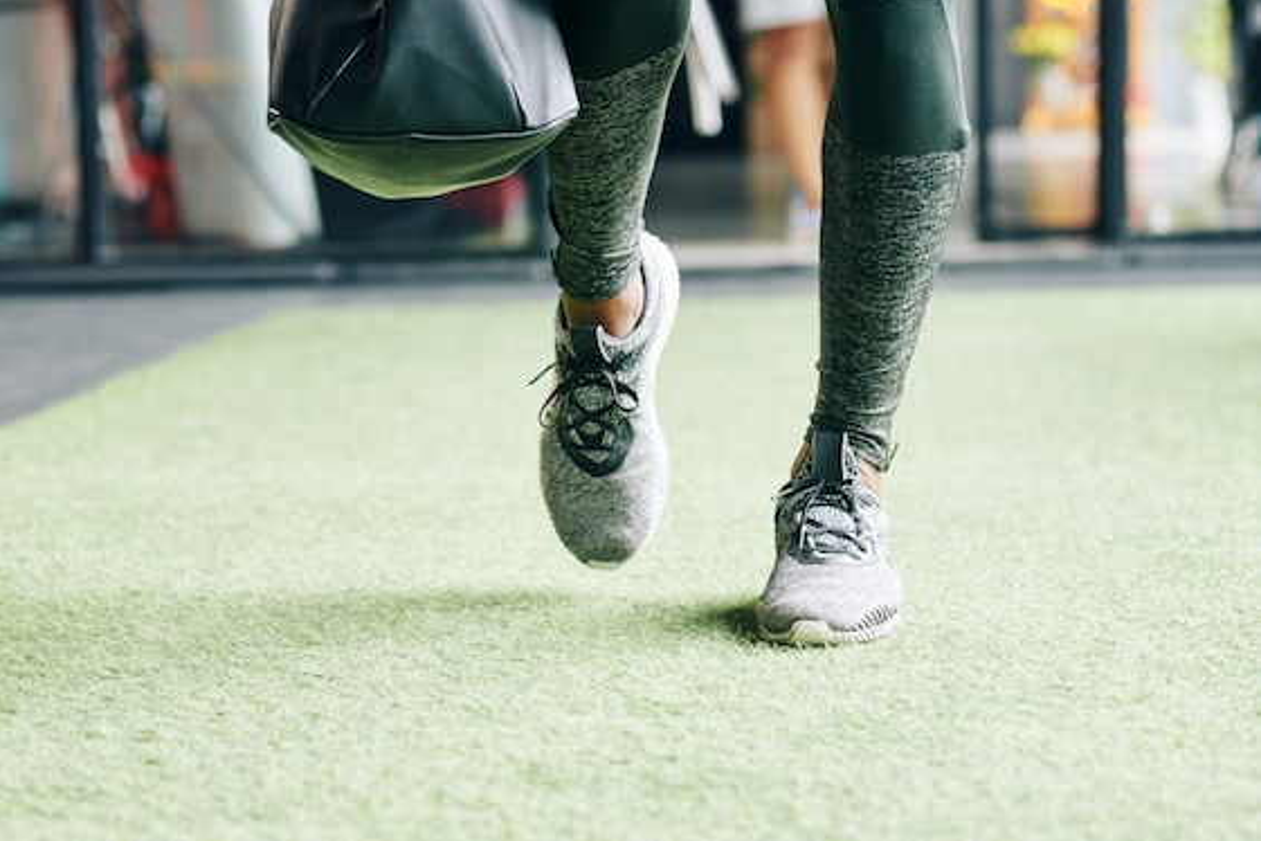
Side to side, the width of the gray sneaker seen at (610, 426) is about nine centimetres.
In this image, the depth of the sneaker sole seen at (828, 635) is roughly two hundred four centimetres.
